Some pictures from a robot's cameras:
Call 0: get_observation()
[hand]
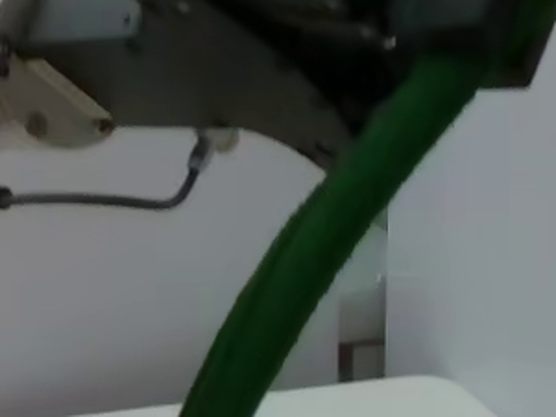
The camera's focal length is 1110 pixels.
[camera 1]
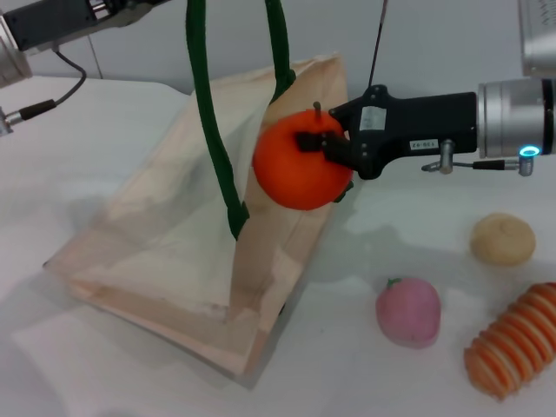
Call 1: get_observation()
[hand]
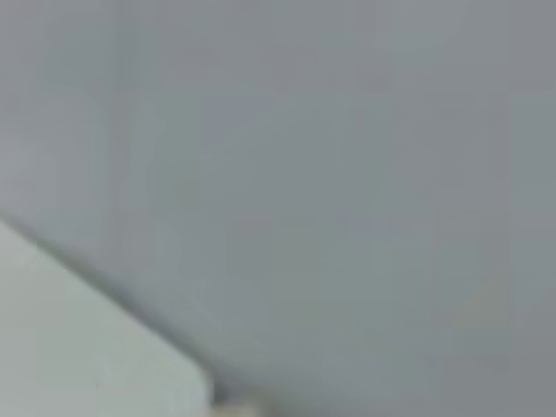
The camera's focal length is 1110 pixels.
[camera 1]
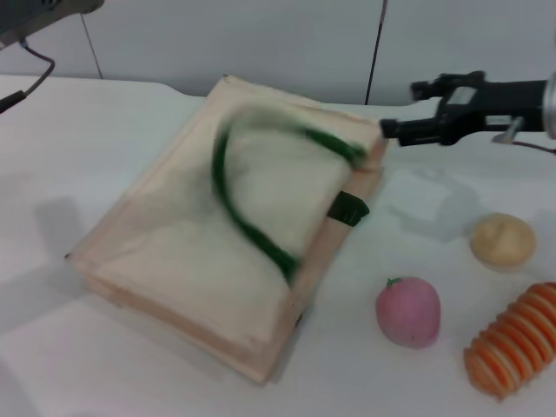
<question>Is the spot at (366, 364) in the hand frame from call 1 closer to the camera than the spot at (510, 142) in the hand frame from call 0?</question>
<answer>Yes</answer>
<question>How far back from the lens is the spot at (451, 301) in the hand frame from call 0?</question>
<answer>Approximately 787 mm</answer>
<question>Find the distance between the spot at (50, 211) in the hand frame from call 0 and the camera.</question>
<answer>Approximately 778 mm</answer>
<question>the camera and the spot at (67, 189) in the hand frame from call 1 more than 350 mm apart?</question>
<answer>Yes</answer>
